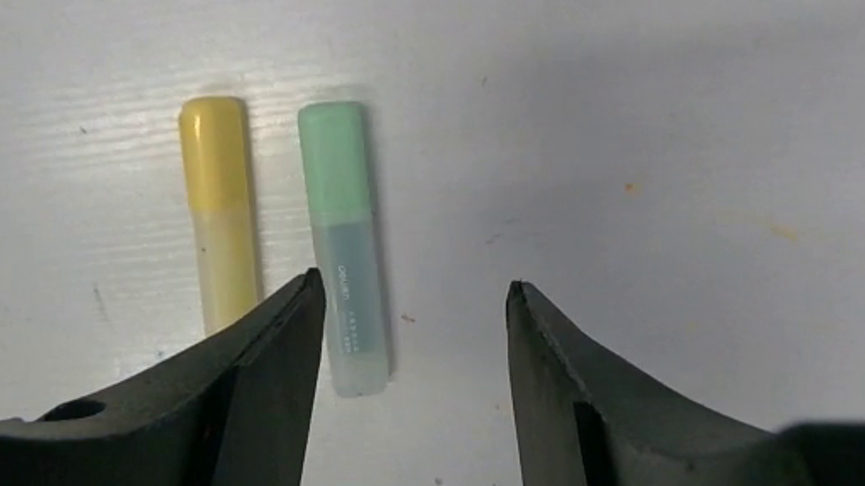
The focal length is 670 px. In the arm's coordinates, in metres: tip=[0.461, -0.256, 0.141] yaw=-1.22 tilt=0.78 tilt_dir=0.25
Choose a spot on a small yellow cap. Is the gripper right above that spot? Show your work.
Small yellow cap: pixel (210, 121)
Going straight down, the gripper lands at: (401, 226)
Offset right in the image ~ -0.070 m
Offset up in the image ~ 0.042 m
Image right, in the arm's axes = (cos(yaw), sin(yaw)) = (cos(-1.22), sin(-1.22)) = (0.344, -0.939)
Image up, in the arm's axes = (-sin(yaw), cos(yaw)) = (0.939, 0.344)
Move = offset right * image right + offset up * image up = -0.070 * (0.344, -0.939) + 0.042 * (0.939, 0.344) = (0.015, 0.080) m
Target = tip + move = (0.461, -0.256) + (0.015, 0.080) = (0.476, -0.176) m
Length of the move = sqrt(0.015**2 + 0.080**2) = 0.081 m
Lined up (within 0.02 m)? 0.081 >= 0.02, so no
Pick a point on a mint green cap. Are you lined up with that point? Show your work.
Mint green cap: pixel (330, 126)
Going straight down, the gripper lands at: (401, 226)
Offset right in the image ~ -0.027 m
Offset up in the image ~ 0.041 m
Image right, in the arm's axes = (cos(yaw), sin(yaw)) = (cos(-1.22), sin(-1.22)) = (0.344, -0.939)
Image up, in the arm's axes = (-sin(yaw), cos(yaw)) = (0.939, 0.344)
Move = offset right * image right + offset up * image up = -0.027 * (0.344, -0.939) + 0.041 * (0.939, 0.344) = (0.029, 0.039) m
Target = tip + move = (0.461, -0.256) + (0.029, 0.039) = (0.490, -0.217) m
Length of the move = sqrt(0.029**2 + 0.039**2) = 0.049 m
Lined up (within 0.02 m)? 0.049 >= 0.02, so no
